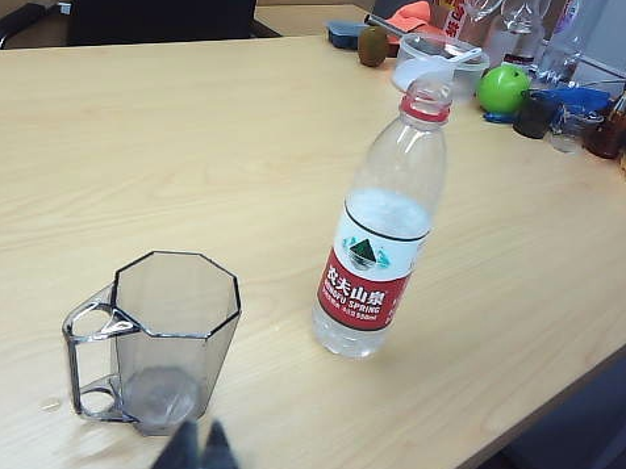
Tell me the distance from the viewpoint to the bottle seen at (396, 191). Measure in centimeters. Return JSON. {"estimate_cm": 40.3}
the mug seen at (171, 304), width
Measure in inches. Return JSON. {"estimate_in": 3.7}
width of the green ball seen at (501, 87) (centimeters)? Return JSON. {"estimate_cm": 6.9}
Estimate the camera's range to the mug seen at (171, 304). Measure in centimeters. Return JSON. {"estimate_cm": 40.3}
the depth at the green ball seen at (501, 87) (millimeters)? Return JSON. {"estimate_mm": 956}
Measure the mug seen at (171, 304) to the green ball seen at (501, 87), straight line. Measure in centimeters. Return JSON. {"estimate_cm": 75.5}
